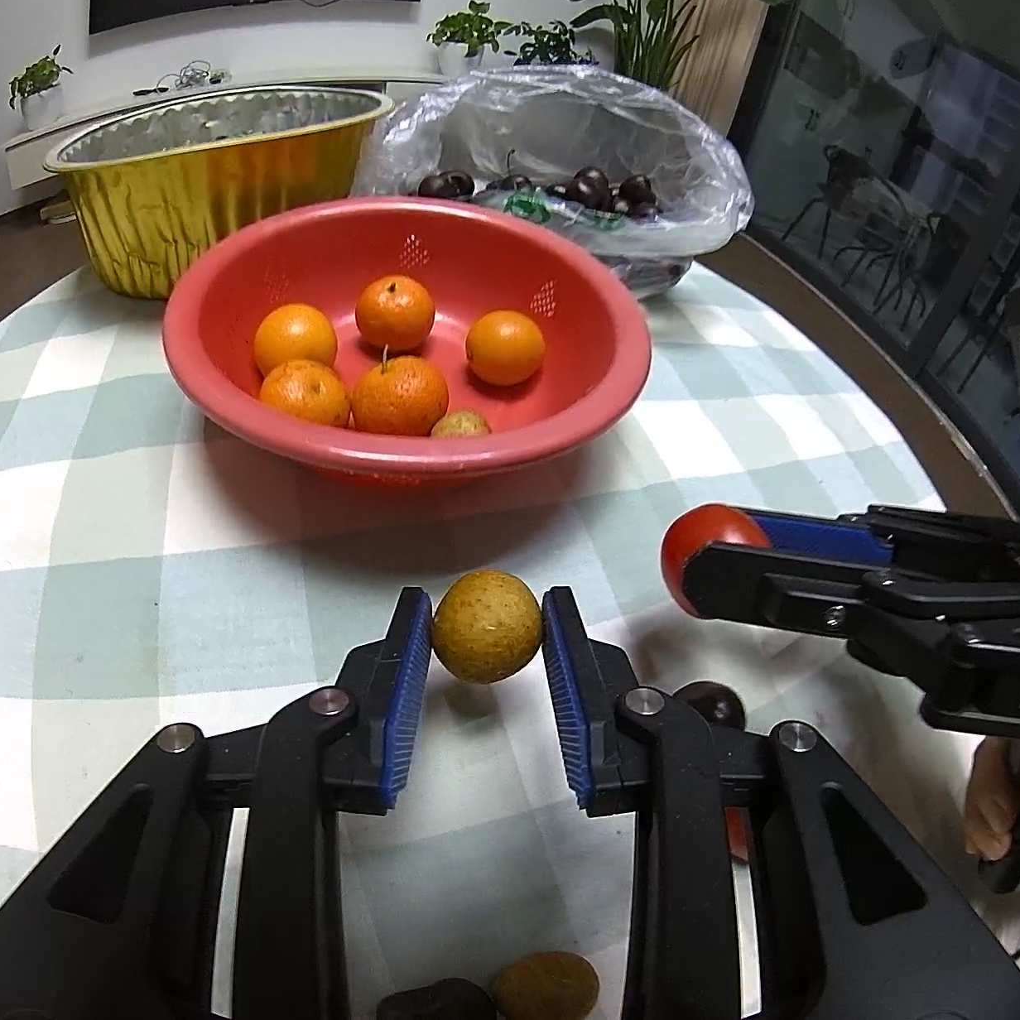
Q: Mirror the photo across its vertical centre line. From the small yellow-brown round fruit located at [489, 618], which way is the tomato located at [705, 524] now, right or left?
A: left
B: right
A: A
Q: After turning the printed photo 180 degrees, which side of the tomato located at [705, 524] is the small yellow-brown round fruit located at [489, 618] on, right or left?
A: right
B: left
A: A
